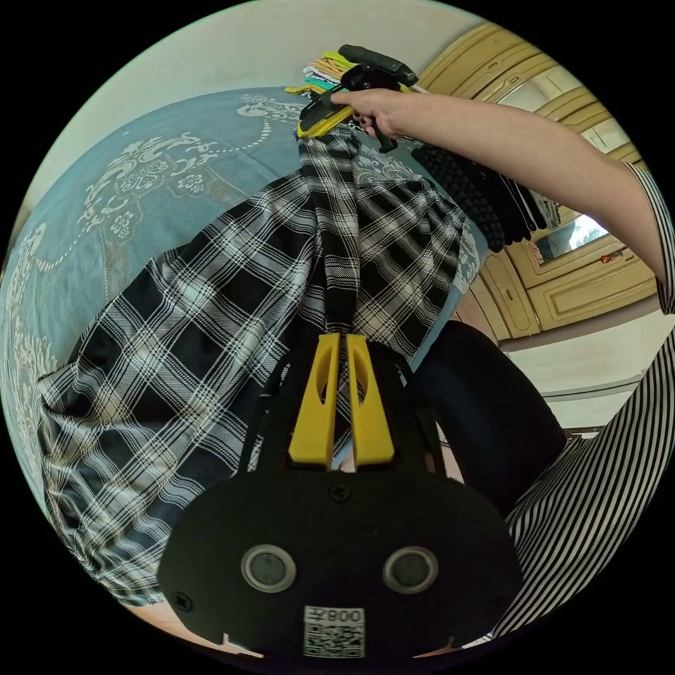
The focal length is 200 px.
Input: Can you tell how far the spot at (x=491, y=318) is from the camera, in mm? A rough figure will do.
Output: About 1237 mm.
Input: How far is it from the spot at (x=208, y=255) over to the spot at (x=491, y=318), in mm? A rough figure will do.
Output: About 1685 mm.
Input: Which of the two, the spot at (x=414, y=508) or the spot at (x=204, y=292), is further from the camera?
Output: The spot at (x=204, y=292).
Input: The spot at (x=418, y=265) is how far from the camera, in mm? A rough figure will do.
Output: About 246 mm.
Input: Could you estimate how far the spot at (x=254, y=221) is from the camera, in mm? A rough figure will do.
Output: About 168 mm.
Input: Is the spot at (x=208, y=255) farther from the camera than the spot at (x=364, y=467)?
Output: Yes.
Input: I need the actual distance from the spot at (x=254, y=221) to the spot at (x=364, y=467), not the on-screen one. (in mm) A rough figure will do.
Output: About 219 mm.
